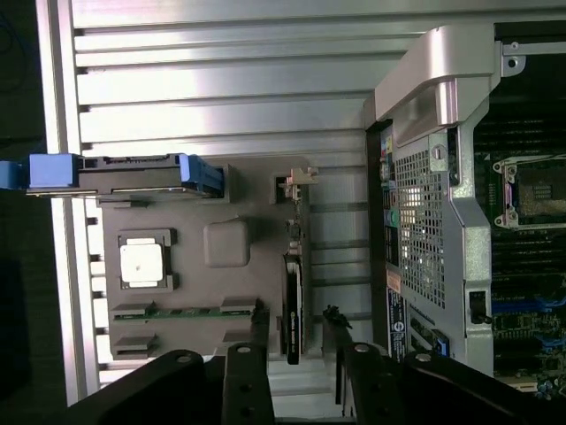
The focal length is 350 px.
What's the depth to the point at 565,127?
35.1 centimeters.
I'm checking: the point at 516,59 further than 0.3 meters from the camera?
No.
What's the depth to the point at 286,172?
33.0 centimeters.
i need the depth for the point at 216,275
36.9 centimeters.
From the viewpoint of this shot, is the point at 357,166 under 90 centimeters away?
Yes.
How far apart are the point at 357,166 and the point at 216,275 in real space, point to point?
19.0 centimeters.
